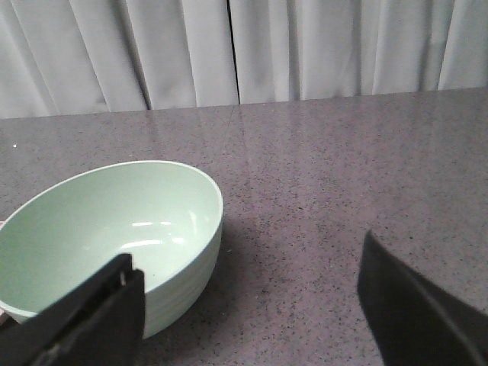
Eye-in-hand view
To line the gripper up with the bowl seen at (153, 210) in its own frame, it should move 10.4cm to the left and 11.4cm down.
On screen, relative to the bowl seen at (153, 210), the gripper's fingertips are lower.
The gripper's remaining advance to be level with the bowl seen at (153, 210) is 28.0cm.
